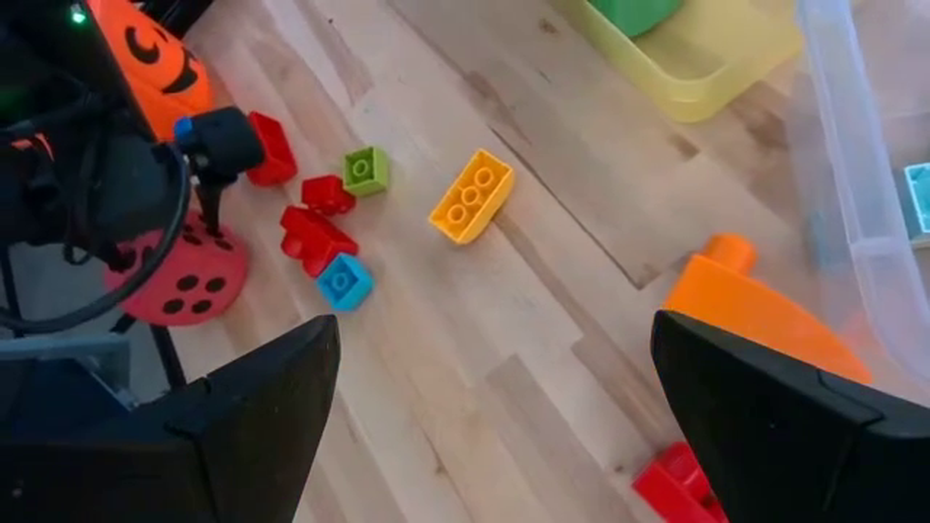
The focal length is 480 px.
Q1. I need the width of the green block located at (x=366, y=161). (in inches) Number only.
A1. 1.4

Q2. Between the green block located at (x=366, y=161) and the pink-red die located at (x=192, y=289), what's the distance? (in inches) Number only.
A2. 7.2

